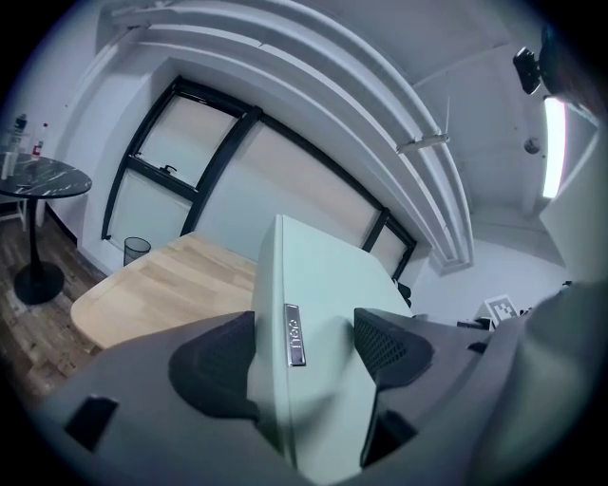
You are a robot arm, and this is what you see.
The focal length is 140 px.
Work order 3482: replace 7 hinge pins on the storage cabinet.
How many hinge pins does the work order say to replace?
7 hinge pins
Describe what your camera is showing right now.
A gripper holds a pale box beside a light wooden table in a white room with dark-framed windows, overhead pipes and a small dark table in the corner.
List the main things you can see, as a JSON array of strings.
["pale box", "gripper fingers", "wooden table", "round dark table", "bottles", "mesh bin", "windows", "ceiling pipes", "ceiling light"]
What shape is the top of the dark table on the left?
The top of the dark table is round.
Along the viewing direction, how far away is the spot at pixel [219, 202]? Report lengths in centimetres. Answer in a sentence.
It's roughly 101.2 centimeters from the lens.
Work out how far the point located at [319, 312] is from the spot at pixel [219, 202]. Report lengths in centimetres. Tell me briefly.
Approximately 119.6 centimeters.
